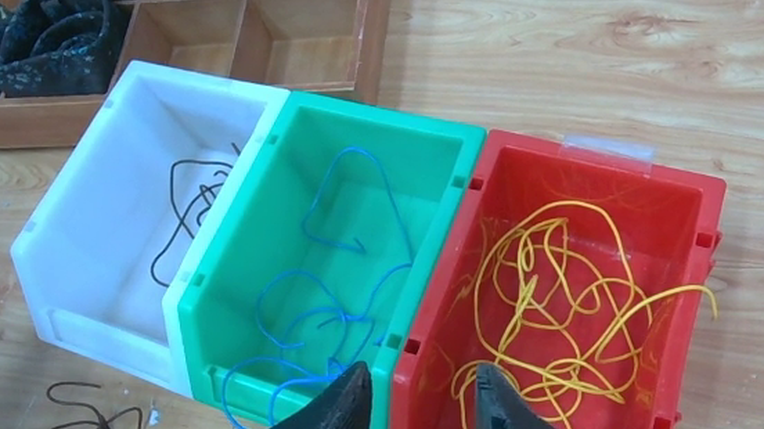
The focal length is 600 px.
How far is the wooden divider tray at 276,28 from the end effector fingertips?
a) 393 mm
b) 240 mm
a)
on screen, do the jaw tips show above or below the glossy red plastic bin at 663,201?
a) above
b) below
b)
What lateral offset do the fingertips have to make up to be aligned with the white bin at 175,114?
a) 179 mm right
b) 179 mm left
b)
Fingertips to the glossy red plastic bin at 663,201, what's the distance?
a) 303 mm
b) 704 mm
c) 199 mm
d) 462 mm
c)
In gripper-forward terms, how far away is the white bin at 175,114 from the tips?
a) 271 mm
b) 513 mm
a)
